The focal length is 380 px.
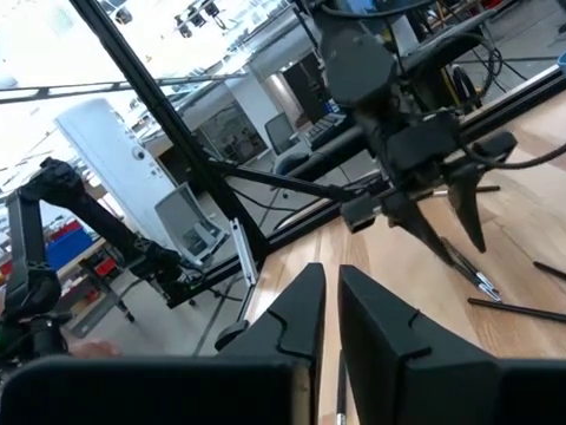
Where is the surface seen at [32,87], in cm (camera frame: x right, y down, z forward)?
(-210.1, -104.4, 327.5)

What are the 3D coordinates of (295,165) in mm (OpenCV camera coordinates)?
(39, -141, 1170)

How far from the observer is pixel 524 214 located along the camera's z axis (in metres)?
0.42

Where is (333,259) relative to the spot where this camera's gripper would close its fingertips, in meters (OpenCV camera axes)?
(0.069, 0.057, 0.519)

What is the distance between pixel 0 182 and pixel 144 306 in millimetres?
2080

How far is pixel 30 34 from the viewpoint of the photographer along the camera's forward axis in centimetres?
359.8

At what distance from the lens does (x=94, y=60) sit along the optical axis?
146.77 inches

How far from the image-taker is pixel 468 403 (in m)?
0.04

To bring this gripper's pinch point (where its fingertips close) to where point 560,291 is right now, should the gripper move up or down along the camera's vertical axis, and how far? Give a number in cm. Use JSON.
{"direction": "down", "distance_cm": 4.5}

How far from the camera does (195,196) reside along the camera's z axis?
137.19 inches

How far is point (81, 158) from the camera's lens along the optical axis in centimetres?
362.6

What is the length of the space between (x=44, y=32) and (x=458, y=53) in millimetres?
3905

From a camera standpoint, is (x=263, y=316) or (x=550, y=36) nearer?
(x=263, y=316)

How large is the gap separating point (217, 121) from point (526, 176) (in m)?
5.12

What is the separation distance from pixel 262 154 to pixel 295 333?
5.38 meters

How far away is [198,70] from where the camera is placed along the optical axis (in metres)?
5.22

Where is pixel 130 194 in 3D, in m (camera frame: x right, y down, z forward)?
(-1.414, -0.169, 3.608)

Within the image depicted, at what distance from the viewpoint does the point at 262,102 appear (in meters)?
5.37

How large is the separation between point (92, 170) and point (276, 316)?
3944 mm

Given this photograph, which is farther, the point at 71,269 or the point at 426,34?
the point at 71,269

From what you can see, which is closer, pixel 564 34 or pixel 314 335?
pixel 314 335

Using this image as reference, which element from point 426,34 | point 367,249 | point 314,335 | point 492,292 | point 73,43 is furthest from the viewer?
point 73,43

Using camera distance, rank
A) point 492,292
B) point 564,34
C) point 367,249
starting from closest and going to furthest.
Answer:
point 492,292
point 367,249
point 564,34

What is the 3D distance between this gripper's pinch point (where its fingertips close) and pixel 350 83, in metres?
0.29

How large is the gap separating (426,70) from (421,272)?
826mm

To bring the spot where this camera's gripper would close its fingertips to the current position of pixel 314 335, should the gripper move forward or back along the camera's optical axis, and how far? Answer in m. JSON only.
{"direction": "back", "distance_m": 0.043}

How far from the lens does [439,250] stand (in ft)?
1.22
